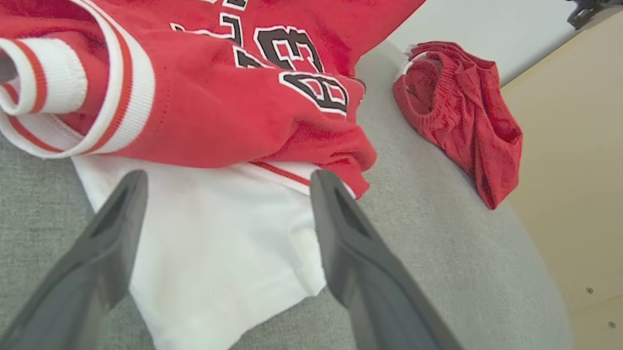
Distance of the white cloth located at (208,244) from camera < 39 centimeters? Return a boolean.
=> True
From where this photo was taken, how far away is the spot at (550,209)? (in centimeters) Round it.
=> 115 centimeters
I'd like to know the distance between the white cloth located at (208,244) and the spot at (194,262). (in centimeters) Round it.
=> 1 centimeter
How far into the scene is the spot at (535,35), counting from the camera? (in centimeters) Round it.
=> 108 centimeters
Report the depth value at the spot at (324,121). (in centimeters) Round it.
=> 19 centimeters
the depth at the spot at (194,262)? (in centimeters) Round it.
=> 16 centimeters
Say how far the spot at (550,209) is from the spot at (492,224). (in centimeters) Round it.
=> 81 centimeters
